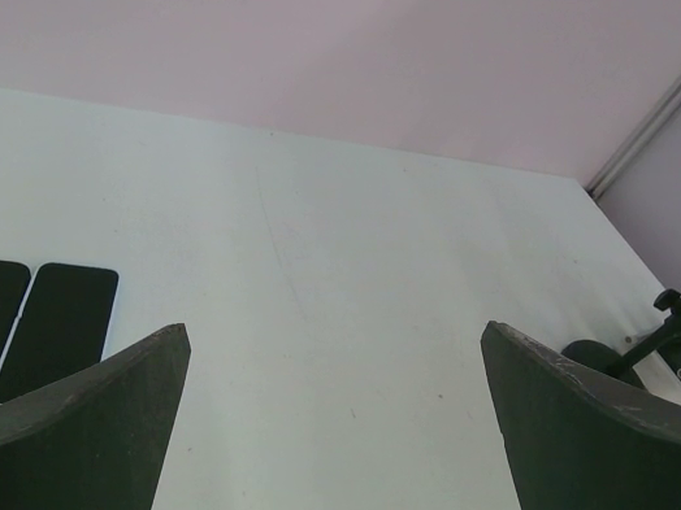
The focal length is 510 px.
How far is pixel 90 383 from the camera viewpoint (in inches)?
3.85

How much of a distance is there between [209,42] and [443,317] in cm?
45.3

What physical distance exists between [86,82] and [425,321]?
521mm

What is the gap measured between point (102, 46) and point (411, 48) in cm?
40.6

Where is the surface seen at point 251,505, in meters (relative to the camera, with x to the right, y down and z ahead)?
(-0.070, 0.196, 0.390)

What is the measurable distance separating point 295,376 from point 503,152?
627 mm

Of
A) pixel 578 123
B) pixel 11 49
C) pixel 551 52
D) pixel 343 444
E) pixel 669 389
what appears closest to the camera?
pixel 343 444

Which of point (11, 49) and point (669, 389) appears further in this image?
point (669, 389)

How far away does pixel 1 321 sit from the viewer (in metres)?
0.413

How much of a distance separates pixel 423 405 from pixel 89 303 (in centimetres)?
33.3

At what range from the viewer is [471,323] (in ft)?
2.034

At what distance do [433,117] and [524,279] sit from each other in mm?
298

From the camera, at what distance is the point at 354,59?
713mm

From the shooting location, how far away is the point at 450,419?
20.10 inches

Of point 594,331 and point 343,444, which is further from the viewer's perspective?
point 594,331

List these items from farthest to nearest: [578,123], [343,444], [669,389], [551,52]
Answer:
[578,123]
[551,52]
[669,389]
[343,444]

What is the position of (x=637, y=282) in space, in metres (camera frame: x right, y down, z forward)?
(0.486, 0.045, 0.825)

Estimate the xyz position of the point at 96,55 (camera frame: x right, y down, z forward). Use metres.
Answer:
(-0.300, -0.246, 0.625)

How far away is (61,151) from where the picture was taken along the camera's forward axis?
58.4 centimetres

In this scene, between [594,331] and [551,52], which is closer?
[594,331]

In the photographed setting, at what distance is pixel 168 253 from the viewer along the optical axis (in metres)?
0.534

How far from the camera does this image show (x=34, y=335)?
415mm

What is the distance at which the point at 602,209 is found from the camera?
103.3 cm
